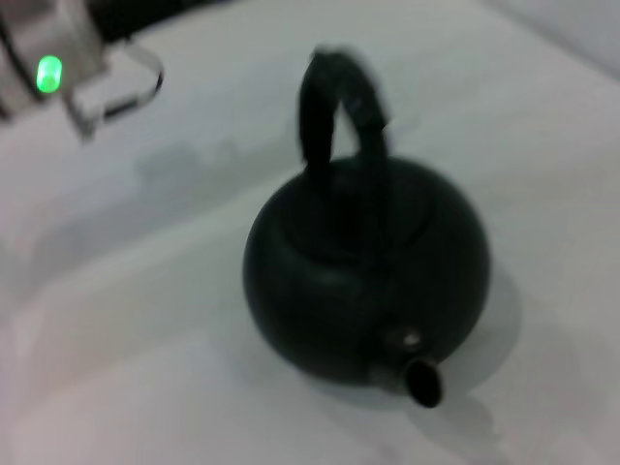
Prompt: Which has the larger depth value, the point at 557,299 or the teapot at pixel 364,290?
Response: point at 557,299

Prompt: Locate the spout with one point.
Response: 417,379

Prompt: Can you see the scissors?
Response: nope

